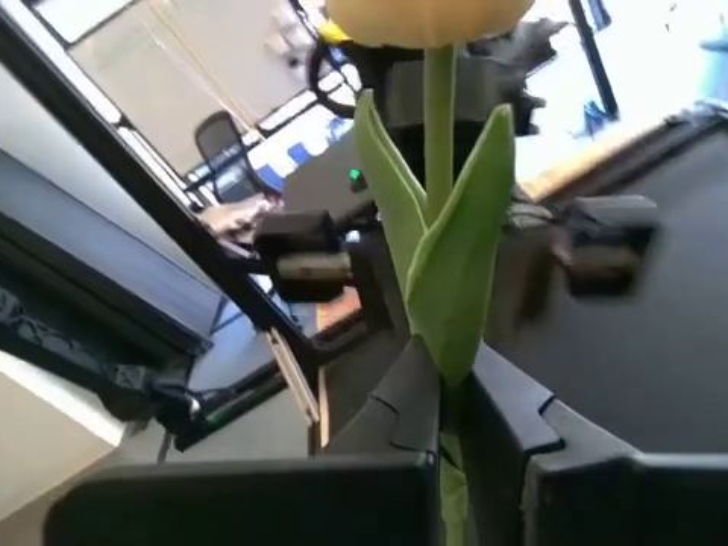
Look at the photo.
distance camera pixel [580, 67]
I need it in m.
About 2.75 m.
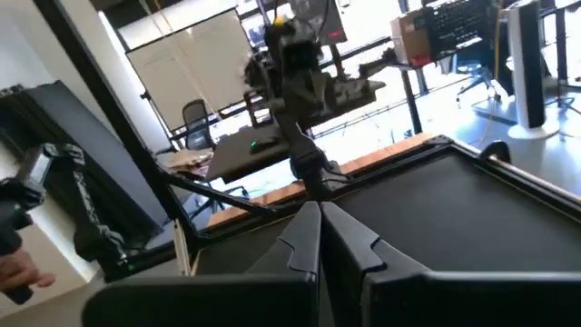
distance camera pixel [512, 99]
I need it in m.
About 2.93 m.
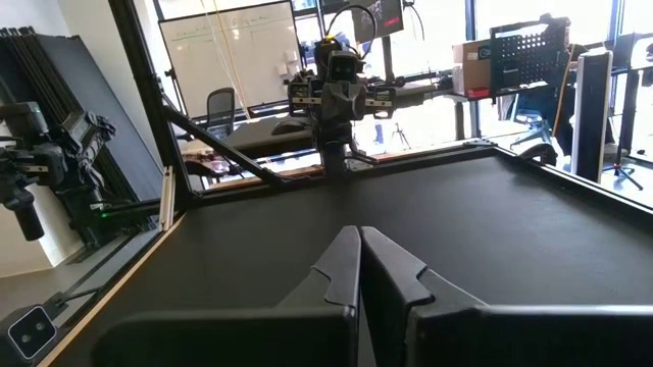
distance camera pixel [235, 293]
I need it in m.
About 0.42 m.
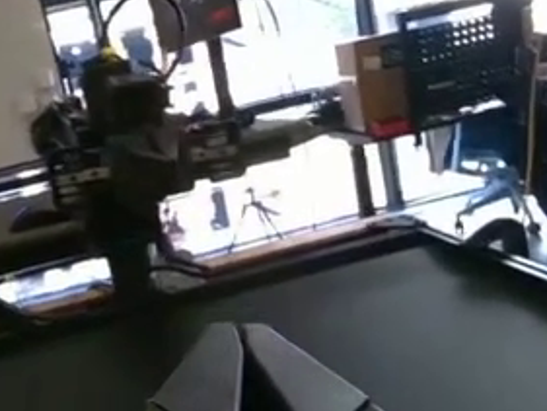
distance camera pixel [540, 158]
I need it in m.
About 2.91 m.
